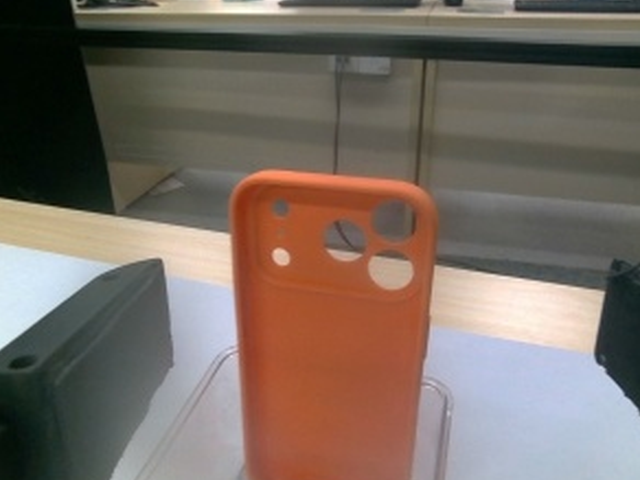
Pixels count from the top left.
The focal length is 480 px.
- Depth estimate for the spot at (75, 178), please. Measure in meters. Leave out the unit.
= 1.4
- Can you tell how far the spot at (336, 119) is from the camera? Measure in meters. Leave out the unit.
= 1.4
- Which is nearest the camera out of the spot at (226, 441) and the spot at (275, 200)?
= spot at (275, 200)
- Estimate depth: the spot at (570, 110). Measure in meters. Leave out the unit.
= 1.2
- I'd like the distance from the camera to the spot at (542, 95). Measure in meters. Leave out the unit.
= 1.2
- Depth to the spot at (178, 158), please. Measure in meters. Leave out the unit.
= 1.6
